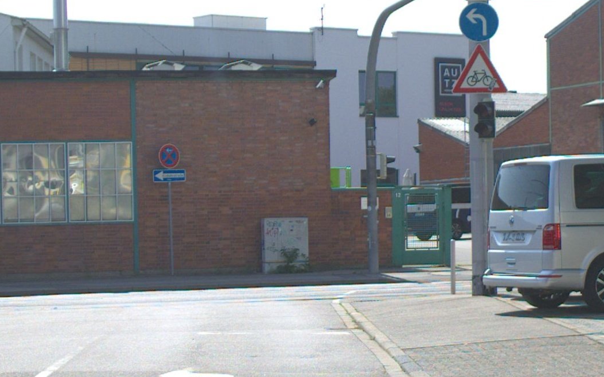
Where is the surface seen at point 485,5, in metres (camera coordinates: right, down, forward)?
(2.71, -2.69, 29.25)

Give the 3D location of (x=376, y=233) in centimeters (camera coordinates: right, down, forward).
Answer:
(189, 114, 5021)

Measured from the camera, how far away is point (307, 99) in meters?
49.9

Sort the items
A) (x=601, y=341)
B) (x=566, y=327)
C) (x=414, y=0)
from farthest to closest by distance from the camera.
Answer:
1. (x=414, y=0)
2. (x=566, y=327)
3. (x=601, y=341)

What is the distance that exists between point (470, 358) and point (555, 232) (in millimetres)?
5298

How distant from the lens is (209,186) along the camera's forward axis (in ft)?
162

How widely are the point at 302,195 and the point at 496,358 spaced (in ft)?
102

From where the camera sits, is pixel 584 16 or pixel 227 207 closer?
pixel 227 207

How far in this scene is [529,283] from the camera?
2446 cm

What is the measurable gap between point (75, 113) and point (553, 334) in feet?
94.4

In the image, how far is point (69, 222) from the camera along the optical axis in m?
48.5

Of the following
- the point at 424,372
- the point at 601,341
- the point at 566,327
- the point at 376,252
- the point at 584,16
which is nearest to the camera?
the point at 424,372

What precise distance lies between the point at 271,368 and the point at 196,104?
30810 mm

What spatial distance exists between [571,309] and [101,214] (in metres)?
25.2

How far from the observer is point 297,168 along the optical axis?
49789 millimetres

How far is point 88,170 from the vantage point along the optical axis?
48.6m

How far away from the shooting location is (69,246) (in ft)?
159

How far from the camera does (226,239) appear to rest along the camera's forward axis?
4937cm

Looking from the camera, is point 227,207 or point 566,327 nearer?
point 566,327

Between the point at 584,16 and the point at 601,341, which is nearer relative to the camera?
the point at 601,341

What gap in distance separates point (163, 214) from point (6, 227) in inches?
153

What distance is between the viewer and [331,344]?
72.1 feet

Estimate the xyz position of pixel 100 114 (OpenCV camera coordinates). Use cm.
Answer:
(-497, -183, 4870)
